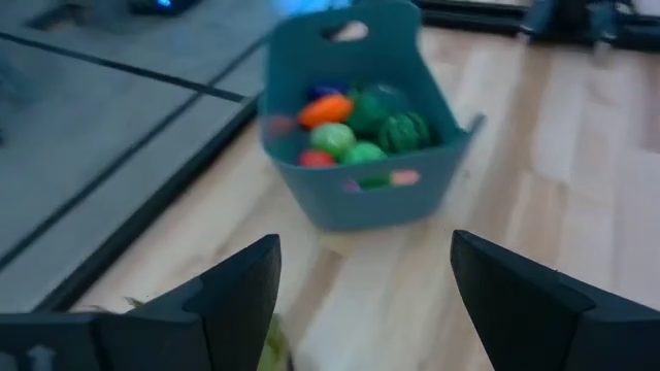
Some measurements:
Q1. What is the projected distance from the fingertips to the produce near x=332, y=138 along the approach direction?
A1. 28.2 cm along the approach axis.

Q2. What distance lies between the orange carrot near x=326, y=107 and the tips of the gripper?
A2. 34.8 cm, roughly.

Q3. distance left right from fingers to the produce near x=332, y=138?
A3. Probably 1.2 cm left.

